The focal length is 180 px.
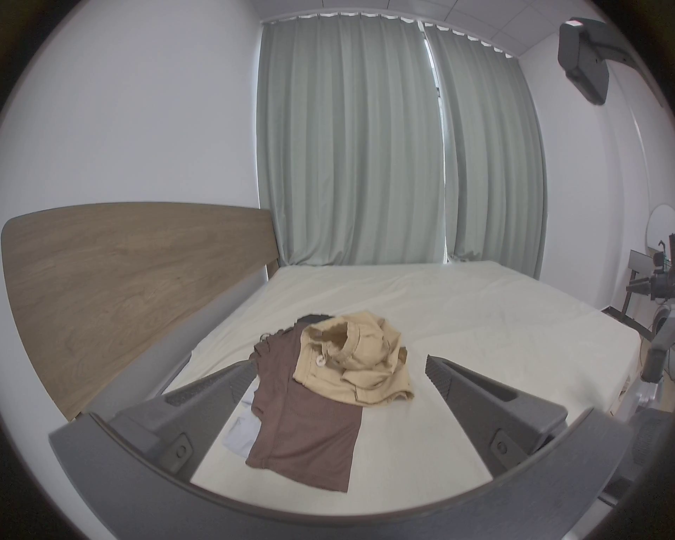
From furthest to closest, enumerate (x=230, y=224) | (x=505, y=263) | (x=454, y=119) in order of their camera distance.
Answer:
(x=505, y=263), (x=454, y=119), (x=230, y=224)

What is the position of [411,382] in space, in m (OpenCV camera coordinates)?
(0.183, 0.275, 0.386)

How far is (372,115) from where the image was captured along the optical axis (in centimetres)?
112.4

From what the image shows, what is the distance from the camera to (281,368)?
36.8 centimetres

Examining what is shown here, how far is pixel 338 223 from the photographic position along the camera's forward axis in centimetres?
139.7

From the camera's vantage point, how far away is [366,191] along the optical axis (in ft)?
4.313

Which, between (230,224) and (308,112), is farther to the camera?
(308,112)

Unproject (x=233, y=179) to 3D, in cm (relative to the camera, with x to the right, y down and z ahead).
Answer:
(-63.5, -55.8, 95.1)

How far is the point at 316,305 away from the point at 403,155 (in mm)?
1288

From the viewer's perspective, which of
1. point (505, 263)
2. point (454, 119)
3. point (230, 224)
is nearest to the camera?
point (230, 224)

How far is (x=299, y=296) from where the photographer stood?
0.892m

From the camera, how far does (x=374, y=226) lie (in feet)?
4.666

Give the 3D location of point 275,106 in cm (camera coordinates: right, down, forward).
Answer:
(-48.9, -129.0, 108.5)

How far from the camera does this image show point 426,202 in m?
1.343

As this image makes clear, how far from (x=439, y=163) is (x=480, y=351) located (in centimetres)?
142.5

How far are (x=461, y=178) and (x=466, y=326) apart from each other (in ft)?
4.336

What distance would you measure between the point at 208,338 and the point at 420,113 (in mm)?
1980

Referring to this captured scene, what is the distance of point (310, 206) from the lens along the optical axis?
137.0 centimetres

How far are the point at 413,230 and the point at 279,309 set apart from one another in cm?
119.5

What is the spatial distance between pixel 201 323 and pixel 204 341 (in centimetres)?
13.9

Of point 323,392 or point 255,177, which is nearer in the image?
point 323,392

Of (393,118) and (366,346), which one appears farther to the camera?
(393,118)

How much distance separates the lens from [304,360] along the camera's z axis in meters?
0.391
